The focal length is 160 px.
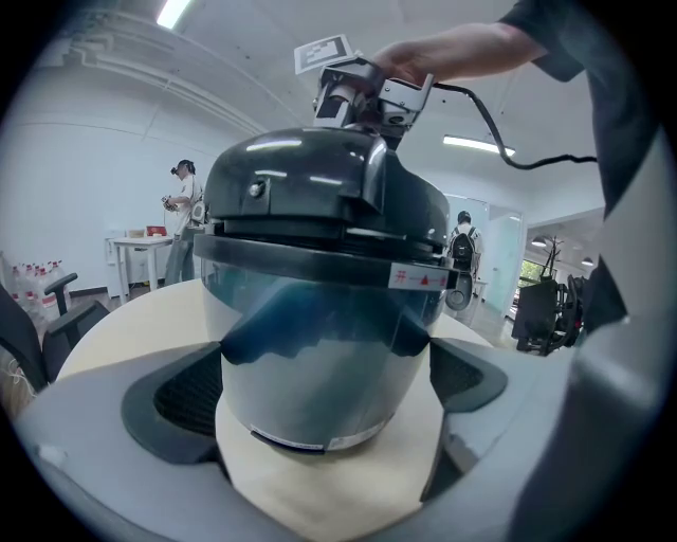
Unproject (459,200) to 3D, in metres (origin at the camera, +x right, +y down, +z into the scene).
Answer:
(2.856, -1.583, 2.980)

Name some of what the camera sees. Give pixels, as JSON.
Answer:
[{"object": "black lid", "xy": [318, 192]}]

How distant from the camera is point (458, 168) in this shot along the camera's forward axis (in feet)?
9.380

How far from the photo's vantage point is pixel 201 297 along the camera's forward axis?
39.2cm

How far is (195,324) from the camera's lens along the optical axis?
0.273 m

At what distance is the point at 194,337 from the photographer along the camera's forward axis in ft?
0.776

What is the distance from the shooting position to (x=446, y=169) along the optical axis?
2980 millimetres

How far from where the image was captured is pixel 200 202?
1302 millimetres

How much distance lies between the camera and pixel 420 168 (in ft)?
10.585

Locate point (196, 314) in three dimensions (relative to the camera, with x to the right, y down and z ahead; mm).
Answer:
(-339, 112, 305)

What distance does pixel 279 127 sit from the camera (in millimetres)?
2887
